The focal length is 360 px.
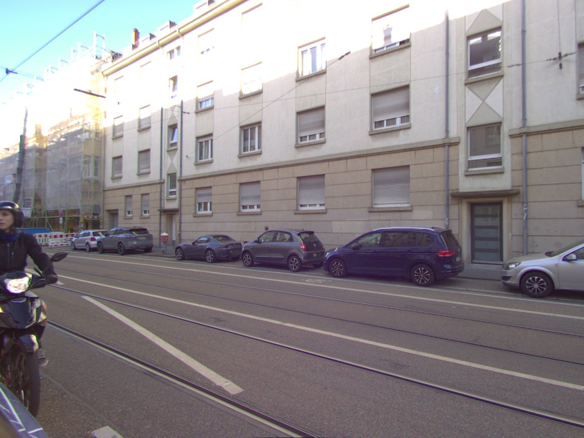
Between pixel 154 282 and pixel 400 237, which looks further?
pixel 400 237

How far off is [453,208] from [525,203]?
7.46ft

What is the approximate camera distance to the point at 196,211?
927 inches

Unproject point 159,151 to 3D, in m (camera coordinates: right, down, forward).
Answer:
(-9.49, -4.69, 26.15)

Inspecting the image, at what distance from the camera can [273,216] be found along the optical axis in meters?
19.1

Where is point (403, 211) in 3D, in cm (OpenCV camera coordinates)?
(453, -31, 1470)

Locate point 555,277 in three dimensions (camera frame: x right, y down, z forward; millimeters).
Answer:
(6194, 1352, 8524)

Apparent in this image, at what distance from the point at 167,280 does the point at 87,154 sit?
86.6 ft

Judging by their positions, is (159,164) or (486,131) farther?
(159,164)

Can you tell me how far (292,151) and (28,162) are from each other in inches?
1328

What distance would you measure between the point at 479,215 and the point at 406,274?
16.2ft

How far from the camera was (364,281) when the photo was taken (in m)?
11.1

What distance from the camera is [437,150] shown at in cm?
1393

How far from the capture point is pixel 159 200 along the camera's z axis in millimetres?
25883

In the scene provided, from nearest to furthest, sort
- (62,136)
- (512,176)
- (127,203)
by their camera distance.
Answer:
(512,176)
(127,203)
(62,136)

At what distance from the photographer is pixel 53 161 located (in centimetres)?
3384

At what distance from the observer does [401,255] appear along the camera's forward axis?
417 inches

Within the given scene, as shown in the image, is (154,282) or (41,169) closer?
(154,282)

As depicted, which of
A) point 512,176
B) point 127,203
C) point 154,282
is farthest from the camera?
point 127,203

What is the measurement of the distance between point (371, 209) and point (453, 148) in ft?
13.0

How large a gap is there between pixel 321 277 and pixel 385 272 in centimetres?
215

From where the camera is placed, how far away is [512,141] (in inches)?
488

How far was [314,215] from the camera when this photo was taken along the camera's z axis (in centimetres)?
1744
